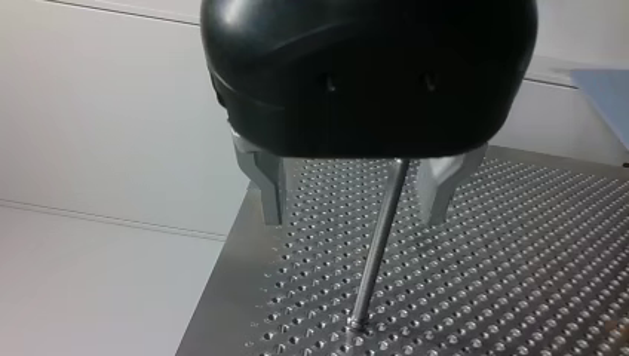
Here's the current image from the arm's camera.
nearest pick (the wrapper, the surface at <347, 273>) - not in view
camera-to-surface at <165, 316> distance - 1210 mm
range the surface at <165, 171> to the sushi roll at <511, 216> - sushi roll not found
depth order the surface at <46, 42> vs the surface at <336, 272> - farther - the surface at <46, 42>
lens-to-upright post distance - 334 mm
